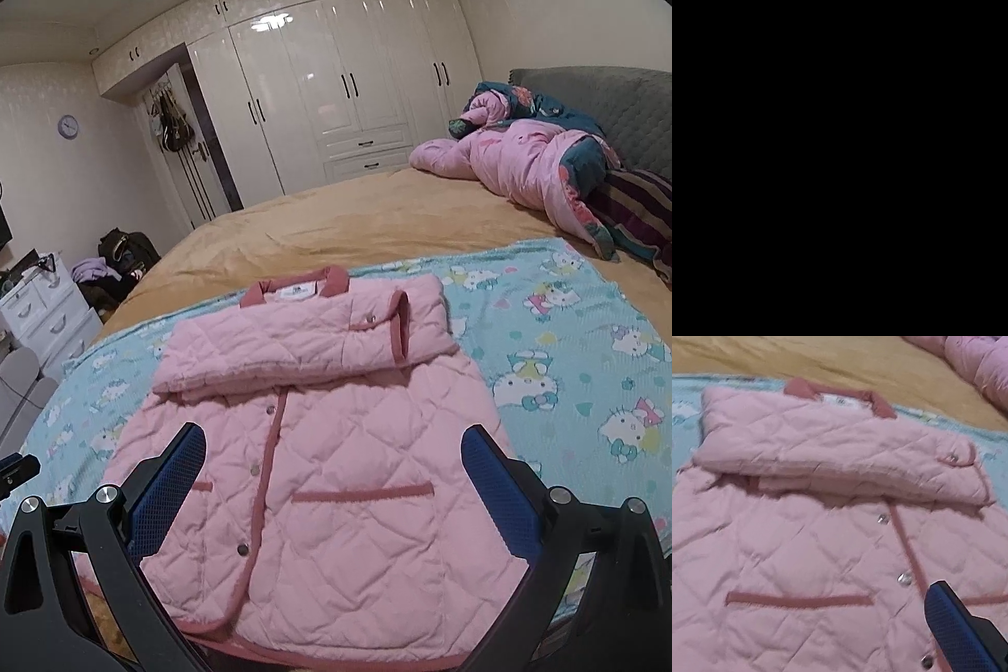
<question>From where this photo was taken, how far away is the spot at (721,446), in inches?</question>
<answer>Approximately 14.5 inches.</answer>
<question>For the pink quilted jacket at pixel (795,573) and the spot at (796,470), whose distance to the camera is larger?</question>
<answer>It's the spot at (796,470).</answer>
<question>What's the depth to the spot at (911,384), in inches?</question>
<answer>Depth: 36.5 inches.</answer>
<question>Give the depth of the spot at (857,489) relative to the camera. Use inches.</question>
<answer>Close to 16.7 inches.</answer>
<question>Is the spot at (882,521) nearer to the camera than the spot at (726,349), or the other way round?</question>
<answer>It looks like the spot at (882,521) is nearer.</answer>
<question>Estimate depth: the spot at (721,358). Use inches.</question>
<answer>Somewhere near 27.5 inches.</answer>
